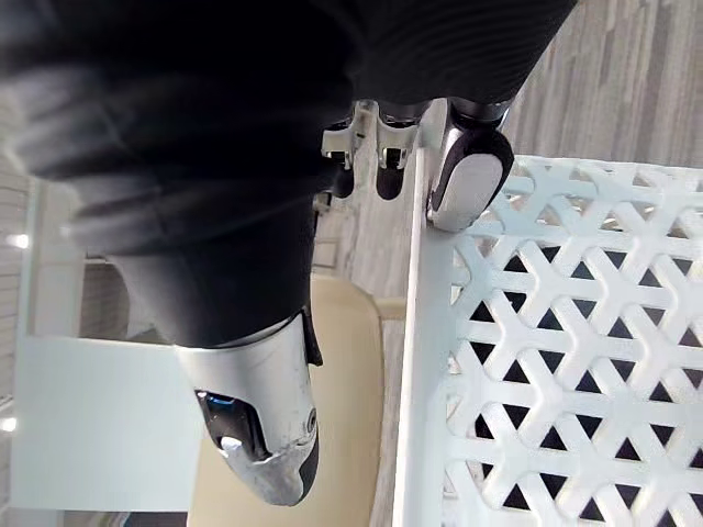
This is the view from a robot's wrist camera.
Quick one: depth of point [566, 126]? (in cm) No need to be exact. 85 cm, roughly.
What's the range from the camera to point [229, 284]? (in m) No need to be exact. It's about 0.05 m away.
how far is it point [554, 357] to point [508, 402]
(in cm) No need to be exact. approx 2 cm
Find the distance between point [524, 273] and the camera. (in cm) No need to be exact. Estimated at 12 cm.
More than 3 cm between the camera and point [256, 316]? Yes.
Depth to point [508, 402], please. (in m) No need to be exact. It's roughly 0.11 m from the lens.
